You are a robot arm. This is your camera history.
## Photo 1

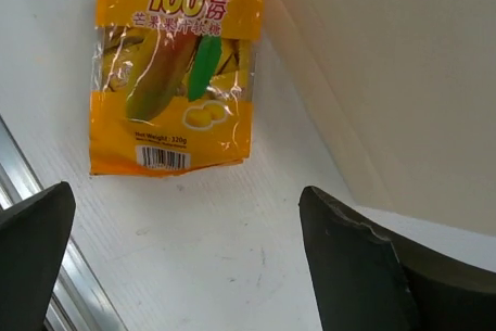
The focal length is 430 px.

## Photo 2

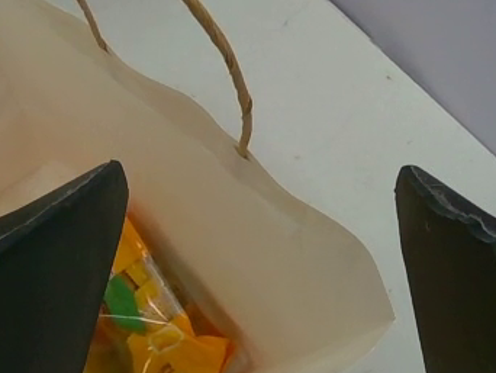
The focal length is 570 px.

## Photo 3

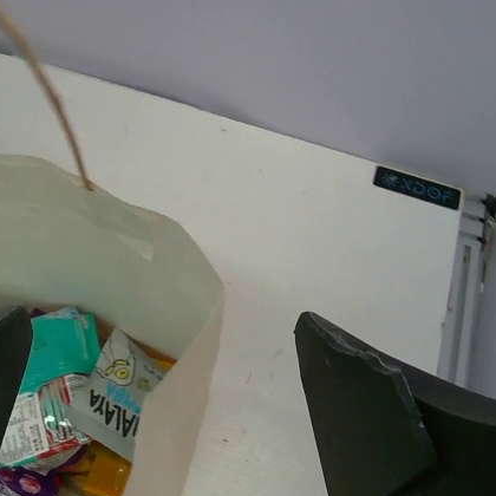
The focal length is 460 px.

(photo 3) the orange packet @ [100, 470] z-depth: 39.9 centimetres
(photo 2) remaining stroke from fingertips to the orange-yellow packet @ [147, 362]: 3.6 centimetres
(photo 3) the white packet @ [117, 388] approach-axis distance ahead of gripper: 8.3 centimetres
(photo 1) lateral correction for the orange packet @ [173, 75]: left
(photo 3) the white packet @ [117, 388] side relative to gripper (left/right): left
